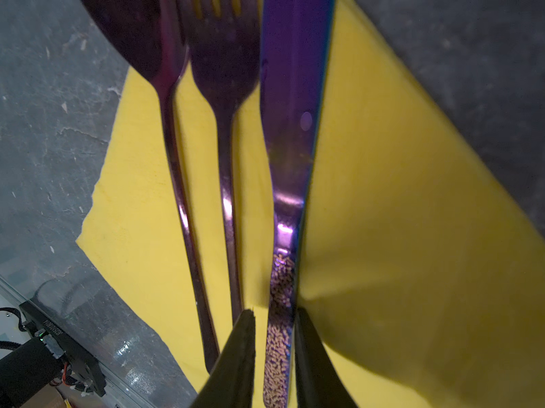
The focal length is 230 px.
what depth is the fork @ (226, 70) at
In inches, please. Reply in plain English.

From the viewpoint of this photo, the fork @ (226, 70) is 2.7 in away.

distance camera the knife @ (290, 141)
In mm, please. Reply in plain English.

The depth of the knife @ (290, 141) is 68 mm.

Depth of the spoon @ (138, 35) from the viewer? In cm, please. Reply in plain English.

Along the camera's viewing axis, the spoon @ (138, 35) is 7.1 cm out.

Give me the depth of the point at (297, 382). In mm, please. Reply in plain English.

The point at (297, 382) has a depth from the camera of 80 mm.

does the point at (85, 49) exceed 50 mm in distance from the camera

yes

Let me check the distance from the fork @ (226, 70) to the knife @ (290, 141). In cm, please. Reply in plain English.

Taking depth into account, the fork @ (226, 70) and the knife @ (290, 141) are 2.8 cm apart.

